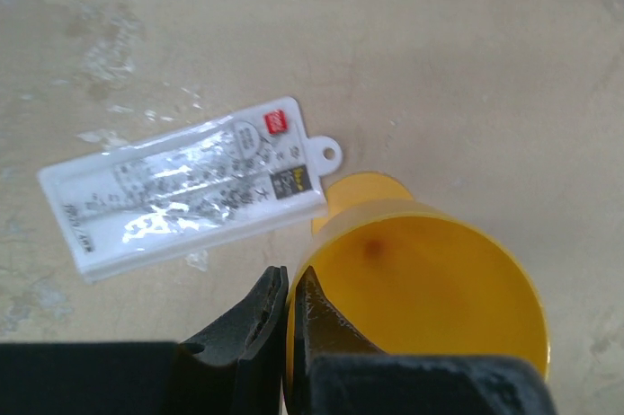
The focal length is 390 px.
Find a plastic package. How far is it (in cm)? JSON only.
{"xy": [186, 191], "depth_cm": 25.7}
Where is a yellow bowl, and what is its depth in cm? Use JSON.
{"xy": [424, 282], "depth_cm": 16.8}
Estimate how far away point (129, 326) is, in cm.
28.1
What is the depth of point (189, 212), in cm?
26.1
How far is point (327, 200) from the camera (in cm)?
26.5
